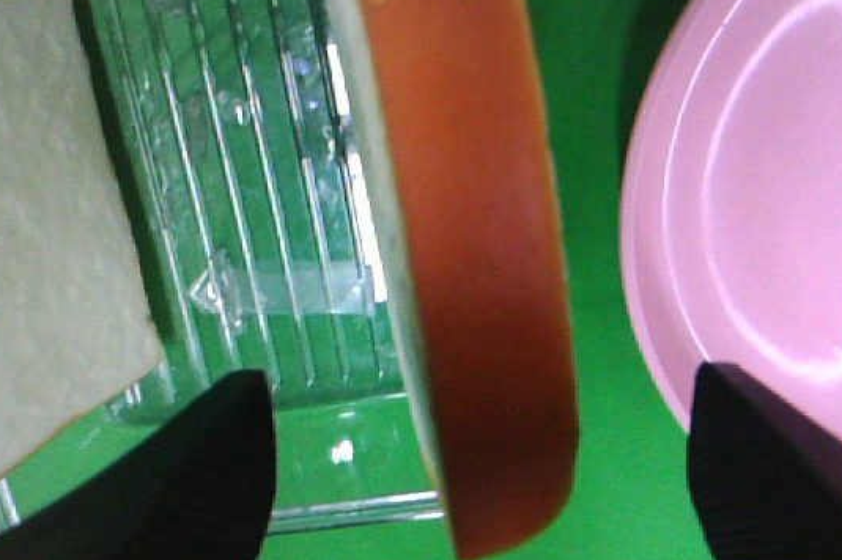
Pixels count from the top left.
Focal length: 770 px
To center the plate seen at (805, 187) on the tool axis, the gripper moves 4 inches right and 0 inches up.
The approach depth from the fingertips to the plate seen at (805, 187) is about 4 inches.
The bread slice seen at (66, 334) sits 5 inches from the gripper's fingertips.
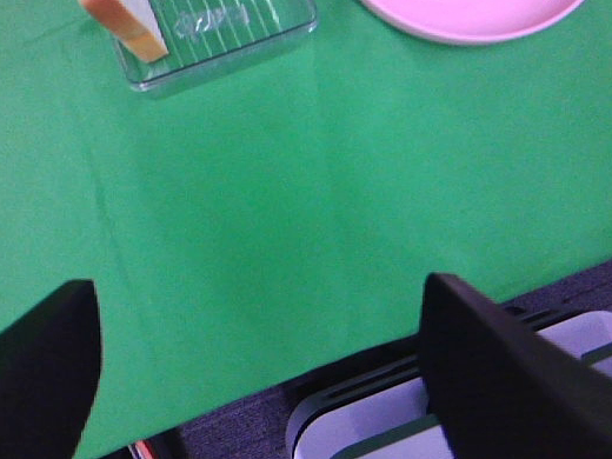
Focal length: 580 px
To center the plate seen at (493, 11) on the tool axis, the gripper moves 7 inches right and 1 inch up.
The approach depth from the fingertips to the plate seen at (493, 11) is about 13 inches.
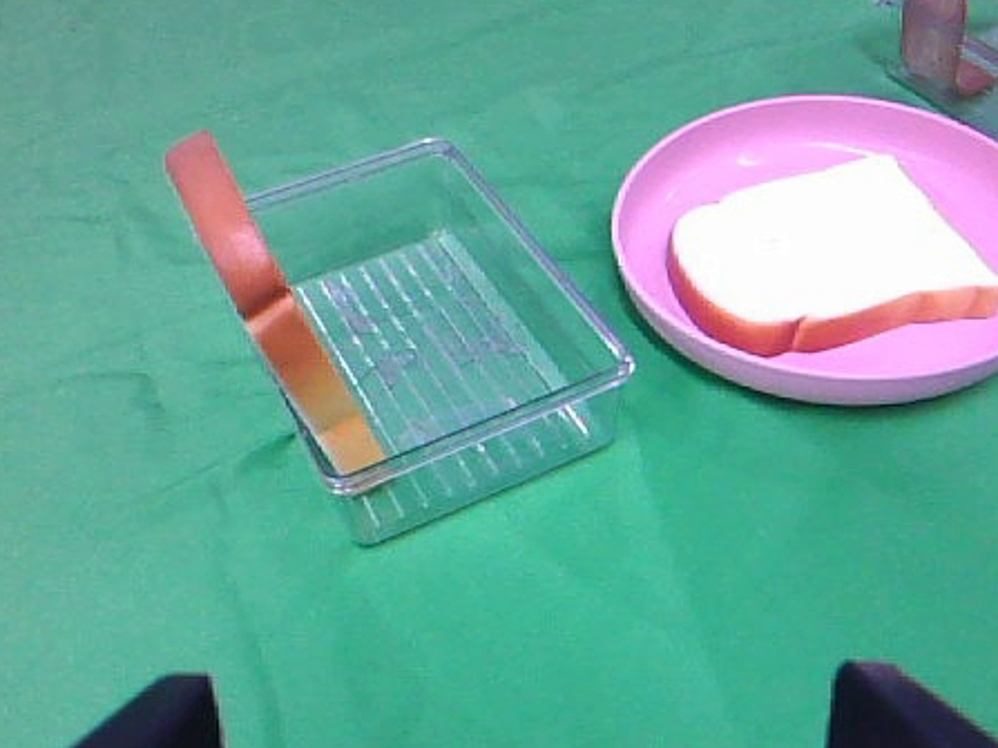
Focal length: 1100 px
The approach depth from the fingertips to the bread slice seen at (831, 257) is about 16 inches.
